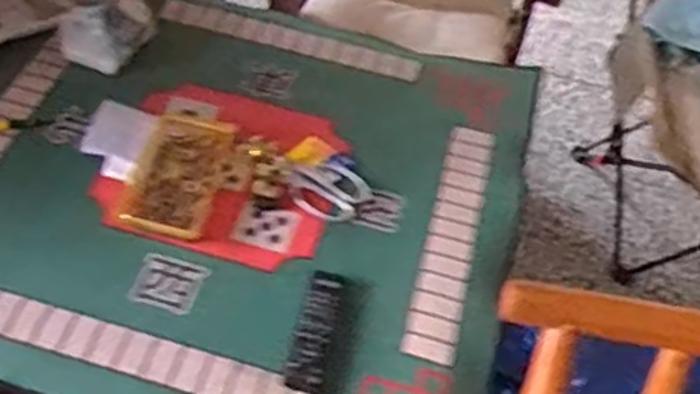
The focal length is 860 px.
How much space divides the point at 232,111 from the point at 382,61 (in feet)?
0.842

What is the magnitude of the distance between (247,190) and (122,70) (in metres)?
0.284

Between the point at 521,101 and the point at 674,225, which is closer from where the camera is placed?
the point at 521,101

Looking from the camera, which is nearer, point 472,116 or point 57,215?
point 57,215

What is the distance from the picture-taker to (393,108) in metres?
1.265

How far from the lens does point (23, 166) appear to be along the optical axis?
1101 mm

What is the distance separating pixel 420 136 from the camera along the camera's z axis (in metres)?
1.243

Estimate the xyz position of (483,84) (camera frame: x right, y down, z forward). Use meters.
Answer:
(0.193, -0.164, 1.290)

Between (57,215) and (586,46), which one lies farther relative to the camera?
(586,46)

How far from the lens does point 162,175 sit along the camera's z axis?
109.4cm

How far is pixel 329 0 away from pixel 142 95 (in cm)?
65.1

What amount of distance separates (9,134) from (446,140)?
1.996 ft

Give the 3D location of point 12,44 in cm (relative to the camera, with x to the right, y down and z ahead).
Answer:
(-49.5, -22.4, 123.9)

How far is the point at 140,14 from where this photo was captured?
1.240 meters

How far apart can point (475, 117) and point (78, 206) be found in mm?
567

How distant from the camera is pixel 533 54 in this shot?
7.996ft

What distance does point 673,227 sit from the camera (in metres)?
2.137

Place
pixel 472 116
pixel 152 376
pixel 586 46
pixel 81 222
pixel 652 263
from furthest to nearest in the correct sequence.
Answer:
pixel 586 46 → pixel 652 263 → pixel 472 116 → pixel 81 222 → pixel 152 376

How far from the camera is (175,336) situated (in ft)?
3.250

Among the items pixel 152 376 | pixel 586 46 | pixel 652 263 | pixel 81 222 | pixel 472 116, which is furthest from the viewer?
pixel 586 46

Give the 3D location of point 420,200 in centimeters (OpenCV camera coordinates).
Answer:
(9.4, 0.4, 117.4)

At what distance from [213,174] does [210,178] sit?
0.092ft

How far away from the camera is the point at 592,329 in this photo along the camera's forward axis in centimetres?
94.4
